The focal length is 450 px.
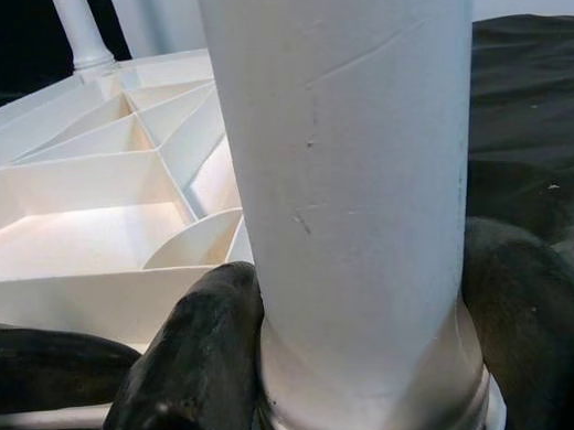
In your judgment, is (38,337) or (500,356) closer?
(500,356)

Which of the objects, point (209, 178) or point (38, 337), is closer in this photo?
point (38, 337)

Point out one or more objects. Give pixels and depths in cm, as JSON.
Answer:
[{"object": "leg", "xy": [347, 148], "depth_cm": 5.6}]

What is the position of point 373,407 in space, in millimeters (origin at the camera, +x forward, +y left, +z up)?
(71, -14, -31)

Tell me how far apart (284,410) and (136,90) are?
43.9 cm

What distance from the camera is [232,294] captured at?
78mm

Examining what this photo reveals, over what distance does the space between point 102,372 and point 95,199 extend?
198mm

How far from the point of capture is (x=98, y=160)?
29.7 cm

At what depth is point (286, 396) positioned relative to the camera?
77mm

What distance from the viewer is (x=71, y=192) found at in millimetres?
306

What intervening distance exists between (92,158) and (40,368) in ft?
0.656

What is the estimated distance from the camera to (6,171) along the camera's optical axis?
30.7 cm

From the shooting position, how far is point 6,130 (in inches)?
15.60

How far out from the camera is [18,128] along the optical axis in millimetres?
408

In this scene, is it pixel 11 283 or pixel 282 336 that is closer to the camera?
pixel 282 336

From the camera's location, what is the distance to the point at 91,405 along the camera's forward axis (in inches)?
5.05

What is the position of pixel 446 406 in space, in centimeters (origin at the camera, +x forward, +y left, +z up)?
(7.4, -2.7, -3.2)
